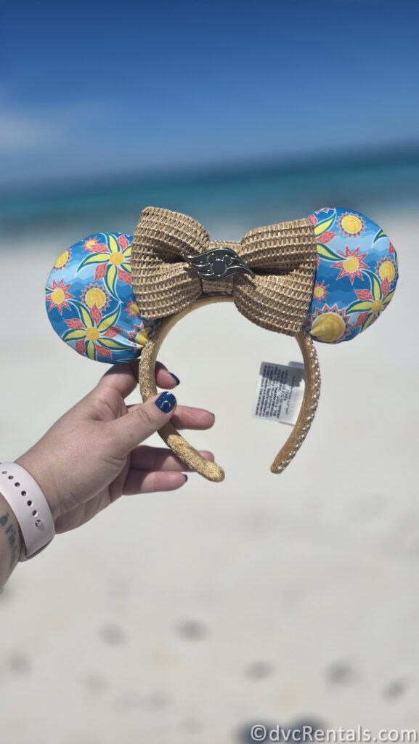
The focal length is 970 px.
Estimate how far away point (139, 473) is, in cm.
83.2
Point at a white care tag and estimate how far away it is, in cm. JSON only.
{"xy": [279, 392], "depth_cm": 73.5}
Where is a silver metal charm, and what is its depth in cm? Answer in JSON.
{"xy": [218, 264], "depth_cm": 67.0}
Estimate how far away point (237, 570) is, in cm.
95.5
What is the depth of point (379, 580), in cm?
93.4
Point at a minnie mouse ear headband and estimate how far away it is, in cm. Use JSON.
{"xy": [201, 272], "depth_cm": 67.2}
